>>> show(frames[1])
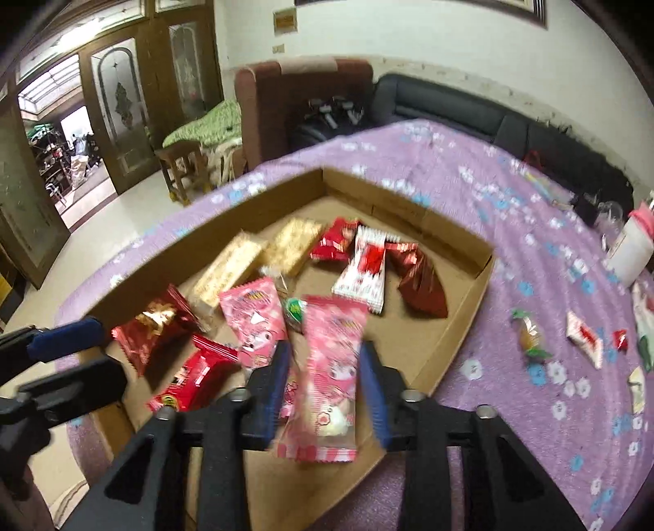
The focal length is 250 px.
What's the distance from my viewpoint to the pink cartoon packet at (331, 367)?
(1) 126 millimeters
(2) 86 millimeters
1

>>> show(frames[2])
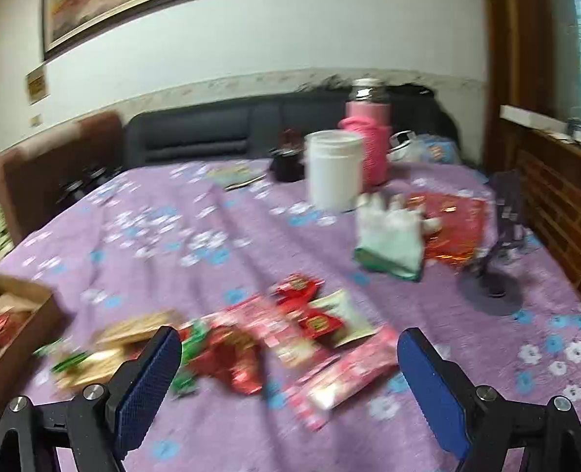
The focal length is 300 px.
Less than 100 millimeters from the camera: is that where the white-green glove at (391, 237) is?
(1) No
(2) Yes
1

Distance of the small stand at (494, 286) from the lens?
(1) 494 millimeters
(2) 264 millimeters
2

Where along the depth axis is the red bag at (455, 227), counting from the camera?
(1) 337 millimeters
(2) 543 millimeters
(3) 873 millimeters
1

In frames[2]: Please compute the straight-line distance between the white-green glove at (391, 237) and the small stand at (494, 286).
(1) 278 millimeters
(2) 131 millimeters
2

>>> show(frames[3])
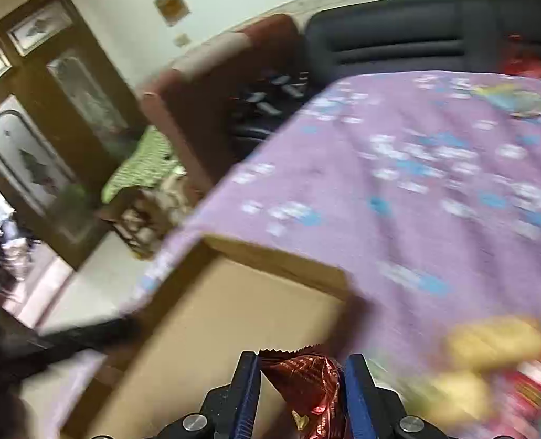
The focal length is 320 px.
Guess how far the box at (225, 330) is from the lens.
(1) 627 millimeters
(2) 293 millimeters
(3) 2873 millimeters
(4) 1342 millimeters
2

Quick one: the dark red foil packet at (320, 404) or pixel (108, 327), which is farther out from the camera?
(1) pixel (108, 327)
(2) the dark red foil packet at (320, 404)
1

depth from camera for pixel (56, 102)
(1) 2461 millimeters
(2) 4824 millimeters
1

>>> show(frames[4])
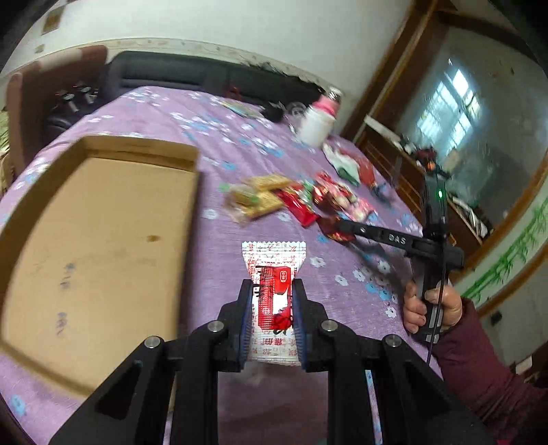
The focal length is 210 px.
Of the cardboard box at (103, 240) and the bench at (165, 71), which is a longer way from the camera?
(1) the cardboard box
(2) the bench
2

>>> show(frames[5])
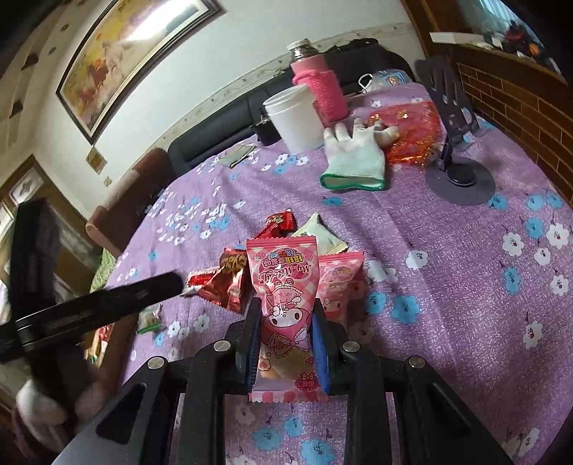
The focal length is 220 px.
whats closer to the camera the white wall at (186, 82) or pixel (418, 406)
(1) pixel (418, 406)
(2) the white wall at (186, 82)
1

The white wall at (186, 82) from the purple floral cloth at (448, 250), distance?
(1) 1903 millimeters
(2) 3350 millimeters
1

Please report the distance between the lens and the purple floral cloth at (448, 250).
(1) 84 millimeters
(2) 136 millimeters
2

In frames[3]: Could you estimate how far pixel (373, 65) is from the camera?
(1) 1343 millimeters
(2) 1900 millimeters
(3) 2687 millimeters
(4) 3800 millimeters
1

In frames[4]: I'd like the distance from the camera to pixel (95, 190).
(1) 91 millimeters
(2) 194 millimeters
2

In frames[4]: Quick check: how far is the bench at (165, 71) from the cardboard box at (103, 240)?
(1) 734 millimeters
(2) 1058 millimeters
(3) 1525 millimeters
3

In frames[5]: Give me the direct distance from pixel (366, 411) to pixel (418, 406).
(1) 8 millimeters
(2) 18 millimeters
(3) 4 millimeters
2

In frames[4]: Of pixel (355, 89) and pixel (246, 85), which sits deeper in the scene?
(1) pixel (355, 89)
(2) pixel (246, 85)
1

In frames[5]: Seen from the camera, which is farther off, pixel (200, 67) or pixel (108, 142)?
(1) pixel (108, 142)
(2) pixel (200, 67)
1

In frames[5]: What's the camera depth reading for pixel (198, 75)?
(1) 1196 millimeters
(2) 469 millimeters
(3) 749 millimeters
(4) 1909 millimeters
1

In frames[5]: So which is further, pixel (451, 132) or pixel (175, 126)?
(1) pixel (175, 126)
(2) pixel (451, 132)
1

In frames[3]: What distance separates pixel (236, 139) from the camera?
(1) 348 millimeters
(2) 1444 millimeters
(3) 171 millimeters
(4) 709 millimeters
2

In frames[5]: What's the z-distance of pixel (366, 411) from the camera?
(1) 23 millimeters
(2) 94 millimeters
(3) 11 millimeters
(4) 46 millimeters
4

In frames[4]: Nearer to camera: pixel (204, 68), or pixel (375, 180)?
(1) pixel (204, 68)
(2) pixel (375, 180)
2

